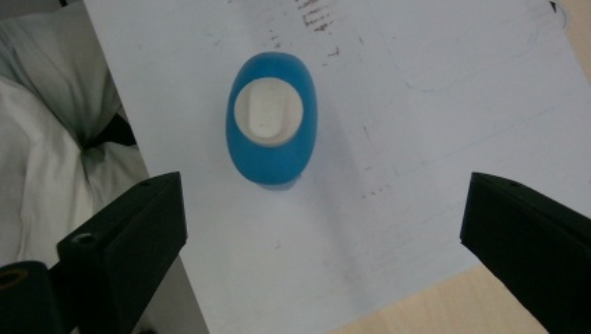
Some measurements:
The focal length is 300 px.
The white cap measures 32mm across.
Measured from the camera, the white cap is 136mm away.
